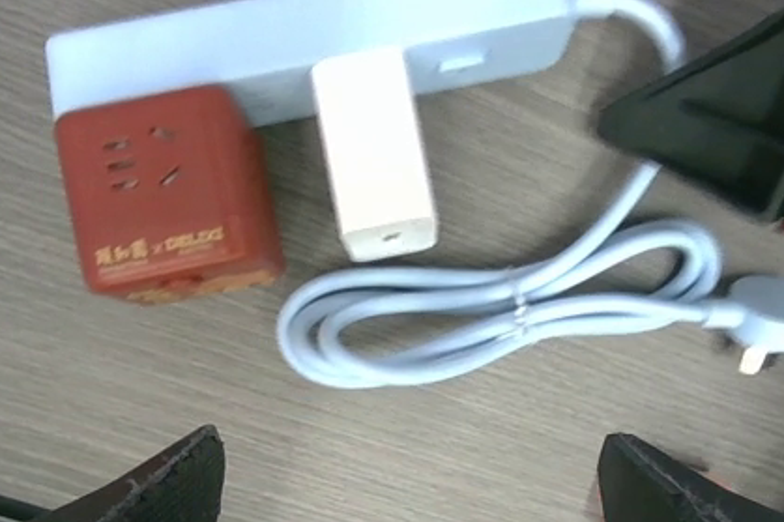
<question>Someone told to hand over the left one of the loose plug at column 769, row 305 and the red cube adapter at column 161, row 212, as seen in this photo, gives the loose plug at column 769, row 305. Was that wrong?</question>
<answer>Yes.</answer>
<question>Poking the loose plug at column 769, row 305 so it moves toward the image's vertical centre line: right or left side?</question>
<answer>Right.</answer>
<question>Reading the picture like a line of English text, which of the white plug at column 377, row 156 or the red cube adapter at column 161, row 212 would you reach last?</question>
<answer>The white plug.</answer>
